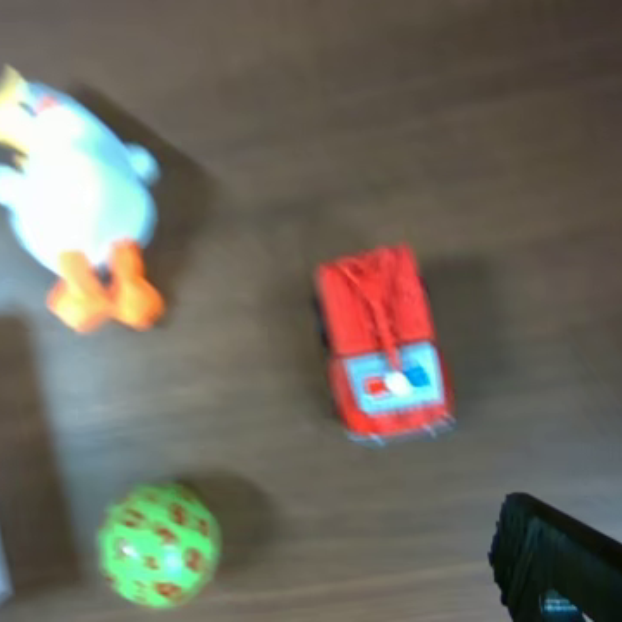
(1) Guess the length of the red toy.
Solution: 9.4 centimetres
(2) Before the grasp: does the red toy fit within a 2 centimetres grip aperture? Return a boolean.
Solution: False
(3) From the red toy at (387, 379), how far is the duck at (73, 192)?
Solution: 19.0 centimetres
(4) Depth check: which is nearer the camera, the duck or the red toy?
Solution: The red toy
